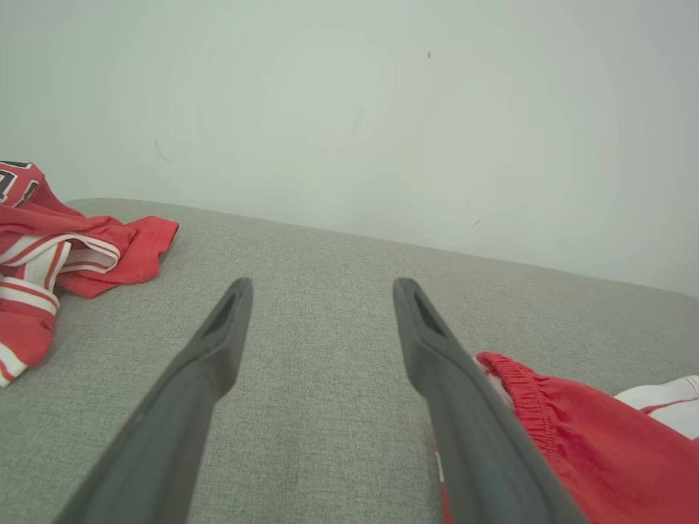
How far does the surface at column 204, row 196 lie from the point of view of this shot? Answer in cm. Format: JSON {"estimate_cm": 59.2}
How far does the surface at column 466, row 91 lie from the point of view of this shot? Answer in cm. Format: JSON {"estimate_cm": 55.5}
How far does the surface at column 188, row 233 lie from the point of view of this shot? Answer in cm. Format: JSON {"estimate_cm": 37.1}
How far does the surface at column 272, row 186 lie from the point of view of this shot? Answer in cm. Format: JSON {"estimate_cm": 59.5}
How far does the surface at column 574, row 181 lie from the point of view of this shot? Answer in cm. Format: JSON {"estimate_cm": 64.8}
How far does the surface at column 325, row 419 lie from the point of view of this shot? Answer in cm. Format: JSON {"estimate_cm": 22.3}
